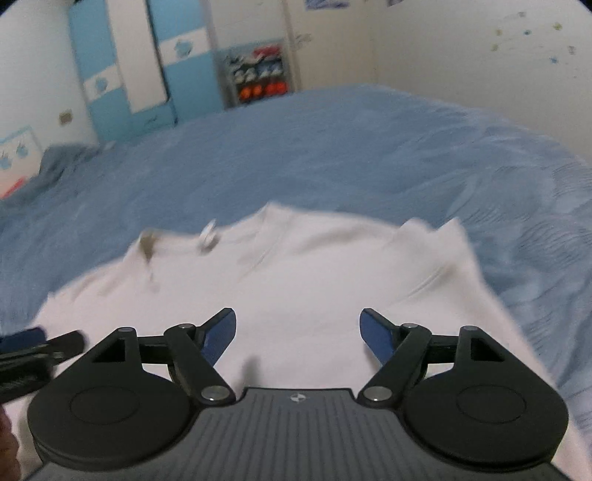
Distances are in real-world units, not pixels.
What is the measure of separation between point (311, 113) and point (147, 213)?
0.541 m

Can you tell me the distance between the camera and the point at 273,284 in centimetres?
22.2

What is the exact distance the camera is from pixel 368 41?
6.452 feet

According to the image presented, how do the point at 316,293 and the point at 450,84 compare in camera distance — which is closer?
the point at 316,293

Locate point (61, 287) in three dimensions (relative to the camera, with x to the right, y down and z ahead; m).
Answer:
(-0.390, 0.058, 0.344)

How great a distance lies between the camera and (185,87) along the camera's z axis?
1.731 meters

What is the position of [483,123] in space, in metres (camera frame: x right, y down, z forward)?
(0.360, -0.248, 0.413)

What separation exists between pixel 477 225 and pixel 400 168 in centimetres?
16.0

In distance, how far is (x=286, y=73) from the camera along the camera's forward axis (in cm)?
205.9

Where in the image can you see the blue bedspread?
[333, 148]

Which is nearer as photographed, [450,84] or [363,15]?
[450,84]

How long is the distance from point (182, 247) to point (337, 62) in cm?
250.9

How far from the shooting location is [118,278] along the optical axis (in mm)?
270

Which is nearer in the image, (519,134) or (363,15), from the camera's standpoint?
(519,134)

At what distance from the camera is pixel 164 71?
1607 mm

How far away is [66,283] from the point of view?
35.1 cm

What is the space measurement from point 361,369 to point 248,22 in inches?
104.38

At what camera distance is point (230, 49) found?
74.47 inches
